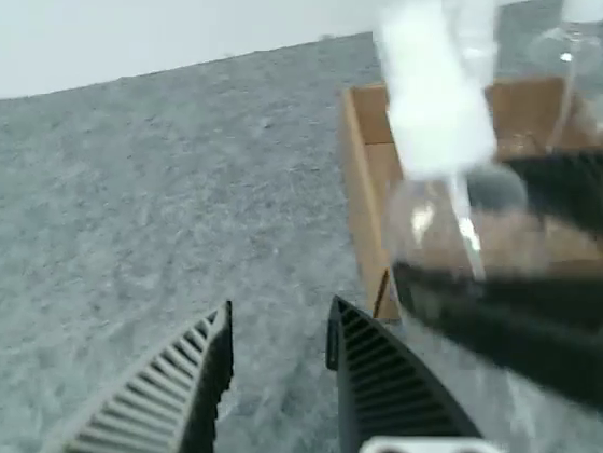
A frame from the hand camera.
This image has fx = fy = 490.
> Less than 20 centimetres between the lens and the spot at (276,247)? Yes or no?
no
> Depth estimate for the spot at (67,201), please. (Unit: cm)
about 33.8 centimetres
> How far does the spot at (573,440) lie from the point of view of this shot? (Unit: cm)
about 21.4 centimetres
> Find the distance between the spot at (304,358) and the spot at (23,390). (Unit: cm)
about 14.9 centimetres
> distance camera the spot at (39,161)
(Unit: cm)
about 37.3 centimetres
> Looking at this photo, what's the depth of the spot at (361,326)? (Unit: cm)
about 11.8 centimetres
